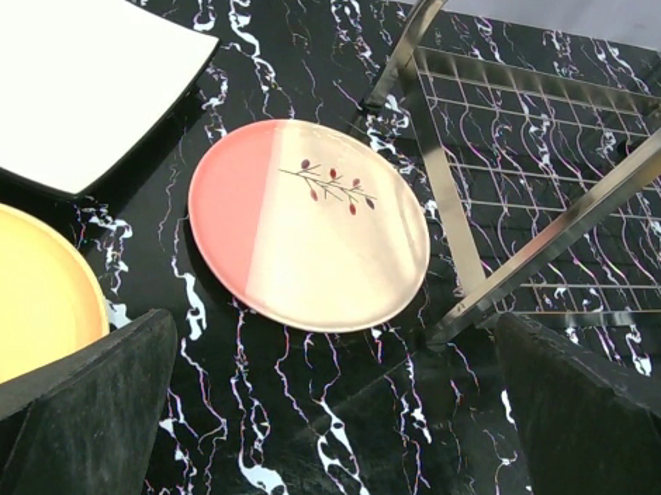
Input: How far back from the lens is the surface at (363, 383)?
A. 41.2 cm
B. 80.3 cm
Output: A. 41.2 cm
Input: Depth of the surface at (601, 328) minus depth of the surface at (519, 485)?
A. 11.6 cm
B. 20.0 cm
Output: A. 11.6 cm
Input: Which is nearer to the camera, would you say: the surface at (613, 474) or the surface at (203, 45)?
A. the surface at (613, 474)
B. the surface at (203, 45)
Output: A. the surface at (613, 474)
